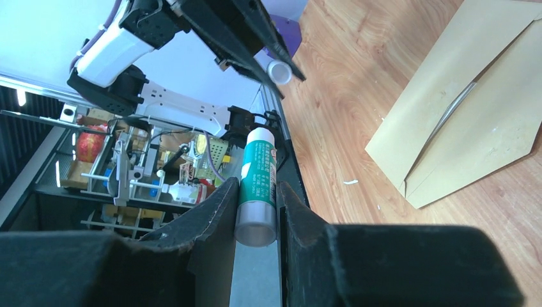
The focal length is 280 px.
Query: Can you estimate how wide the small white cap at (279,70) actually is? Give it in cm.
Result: 2.3cm
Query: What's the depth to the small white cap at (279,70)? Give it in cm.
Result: 25.1cm
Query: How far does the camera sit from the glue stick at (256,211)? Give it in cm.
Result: 12.0cm
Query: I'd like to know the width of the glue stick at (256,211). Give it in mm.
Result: 17mm
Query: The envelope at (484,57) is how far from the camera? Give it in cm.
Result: 27.8cm
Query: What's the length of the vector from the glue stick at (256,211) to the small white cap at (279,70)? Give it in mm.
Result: 166mm
